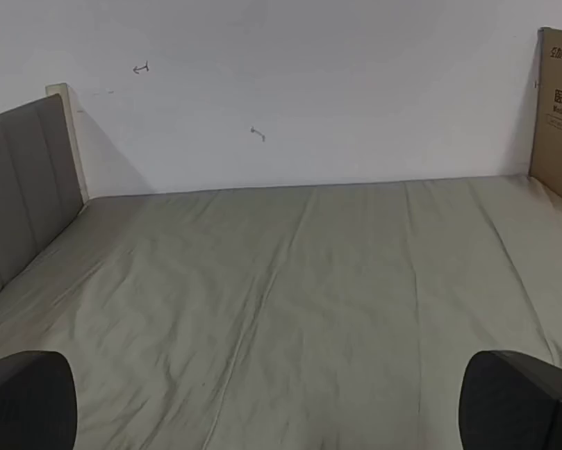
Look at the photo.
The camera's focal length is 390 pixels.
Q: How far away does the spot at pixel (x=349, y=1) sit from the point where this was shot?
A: Close to 97.8 centimeters.
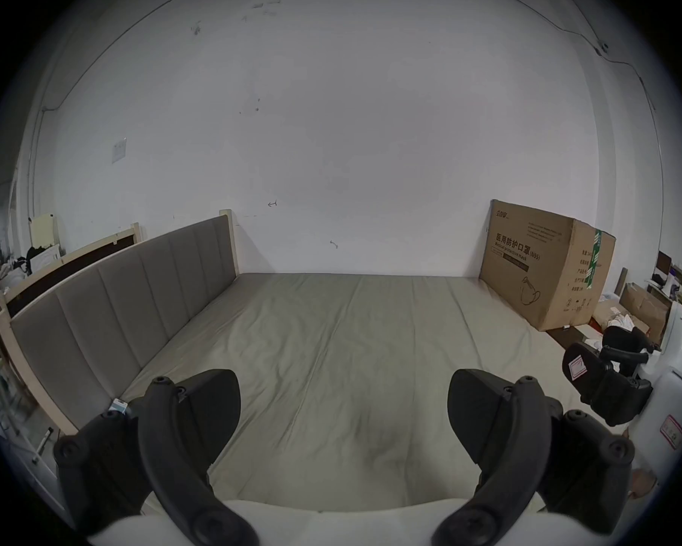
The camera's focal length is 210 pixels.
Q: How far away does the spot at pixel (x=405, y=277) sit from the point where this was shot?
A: Close to 118.1 centimeters.
